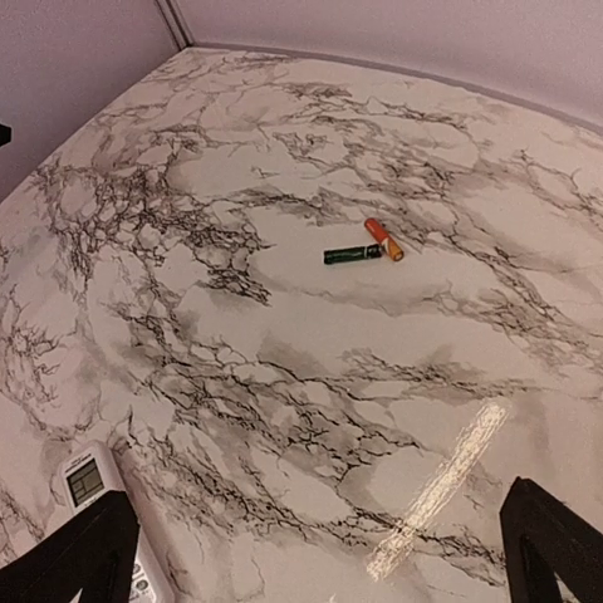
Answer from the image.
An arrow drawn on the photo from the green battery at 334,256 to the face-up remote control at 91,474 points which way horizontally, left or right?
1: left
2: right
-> 1: left
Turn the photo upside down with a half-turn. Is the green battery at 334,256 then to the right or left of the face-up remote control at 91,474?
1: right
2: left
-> 2: left
